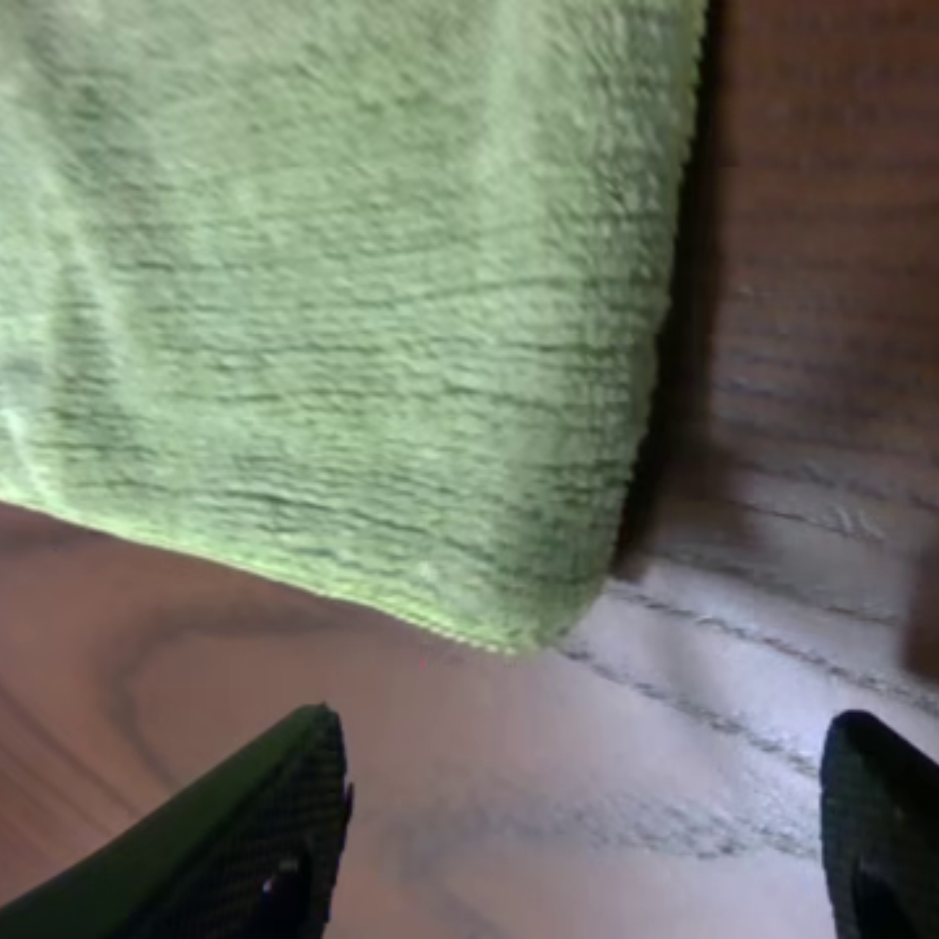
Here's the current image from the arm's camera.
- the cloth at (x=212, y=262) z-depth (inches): 5.9
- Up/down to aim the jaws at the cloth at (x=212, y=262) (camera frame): up
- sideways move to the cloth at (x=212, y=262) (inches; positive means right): -2.6
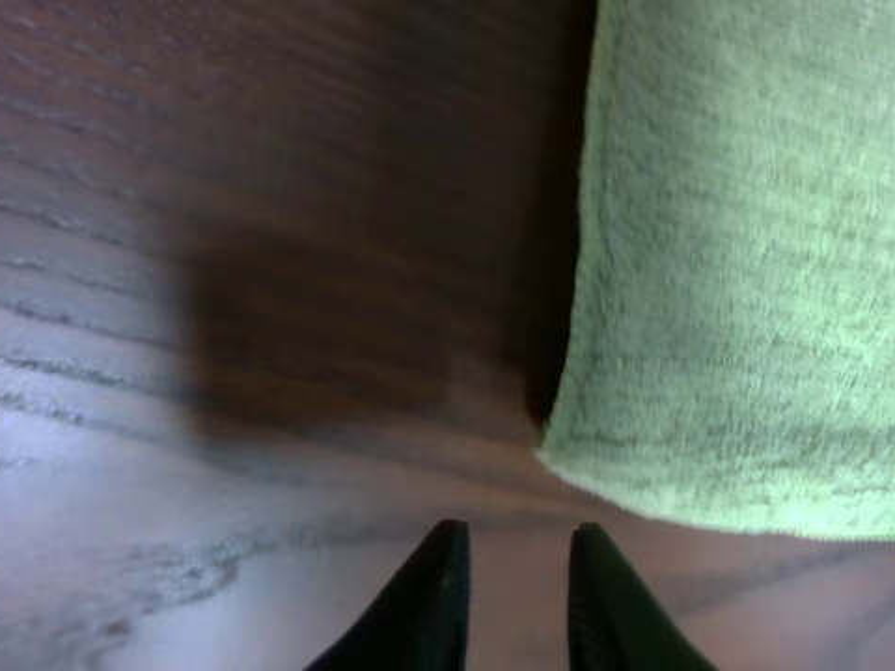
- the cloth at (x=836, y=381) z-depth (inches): 6.0
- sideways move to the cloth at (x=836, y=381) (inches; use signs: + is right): +3.2
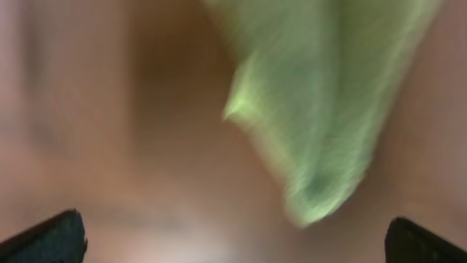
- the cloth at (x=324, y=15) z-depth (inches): 8.1
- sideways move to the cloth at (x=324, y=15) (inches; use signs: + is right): +2.4
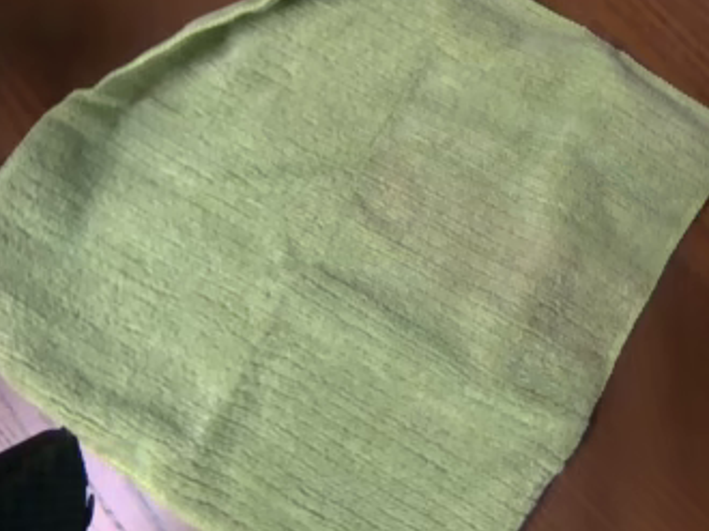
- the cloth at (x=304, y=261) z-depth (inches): 13.1
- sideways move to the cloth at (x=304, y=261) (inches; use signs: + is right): -2.2
